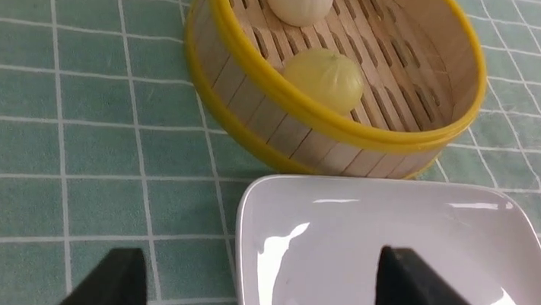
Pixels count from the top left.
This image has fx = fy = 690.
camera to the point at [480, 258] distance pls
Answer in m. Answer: 0.499 meters
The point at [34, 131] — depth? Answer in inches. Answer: 16.2 inches
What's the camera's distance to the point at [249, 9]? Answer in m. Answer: 0.517 meters
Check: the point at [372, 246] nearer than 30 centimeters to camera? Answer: nope
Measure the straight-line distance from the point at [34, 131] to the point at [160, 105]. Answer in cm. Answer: 8.8 centimeters
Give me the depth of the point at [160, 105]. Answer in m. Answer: 0.462 meters
